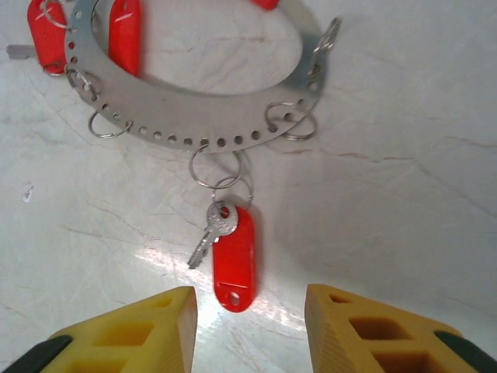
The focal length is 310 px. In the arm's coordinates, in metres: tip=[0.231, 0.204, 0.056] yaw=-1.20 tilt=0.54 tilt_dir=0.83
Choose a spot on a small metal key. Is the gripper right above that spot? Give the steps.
Small metal key: pixel (208, 239)
Spot straight below the gripper: (276, 267)
Error right in the image ≈ -0.033 m
Error up in the image ≈ 0.012 m
Image right, in the arm's axes = (cos(yaw), sin(yaw)) = (cos(-1.20), sin(-1.20)) = (0.362, -0.932)
Image up, in the arm's axes = (-sin(yaw), cos(yaw)) = (0.932, 0.362)
Move = error right × image right + error up × image up = -0.033 × (0.362, -0.932) + 0.012 × (0.932, 0.362) = (-0.001, 0.035) m
Goal = tip + move = (0.231, 0.204) + (-0.001, 0.035) = (0.230, 0.239) m
Length of the move = √((-0.001)² + 0.035²) = 0.035 m
Lined up (within 0.02 m)? 0.035 ≥ 0.02, so no
